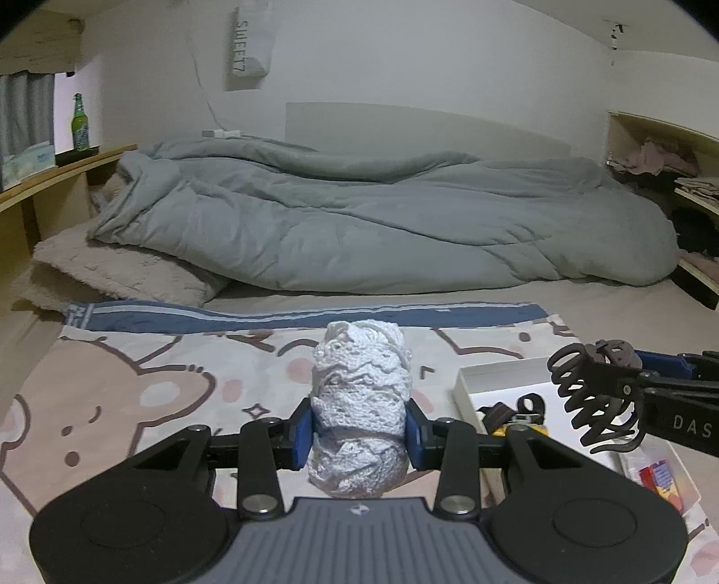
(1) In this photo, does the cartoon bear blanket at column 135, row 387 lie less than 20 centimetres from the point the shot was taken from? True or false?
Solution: False
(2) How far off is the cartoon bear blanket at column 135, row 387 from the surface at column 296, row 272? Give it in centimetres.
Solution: About 37.6 centimetres
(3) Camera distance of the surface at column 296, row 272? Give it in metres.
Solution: About 0.657 metres
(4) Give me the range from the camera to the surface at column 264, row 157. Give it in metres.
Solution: About 0.783 metres
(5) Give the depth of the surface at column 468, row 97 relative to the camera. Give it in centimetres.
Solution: About 97.0 centimetres
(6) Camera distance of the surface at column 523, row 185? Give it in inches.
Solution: About 35.9 inches
